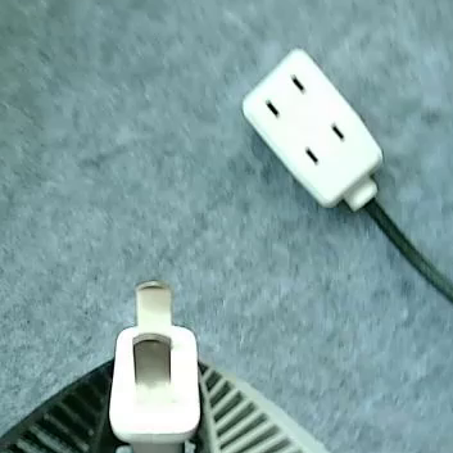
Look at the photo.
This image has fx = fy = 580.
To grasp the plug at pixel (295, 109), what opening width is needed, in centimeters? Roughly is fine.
About 3 cm, judging by the image.
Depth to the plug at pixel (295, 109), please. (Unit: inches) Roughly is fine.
I'd say 8 in.
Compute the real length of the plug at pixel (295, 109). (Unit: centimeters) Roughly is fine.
I'd put the plug at pixel (295, 109) at 6 cm.
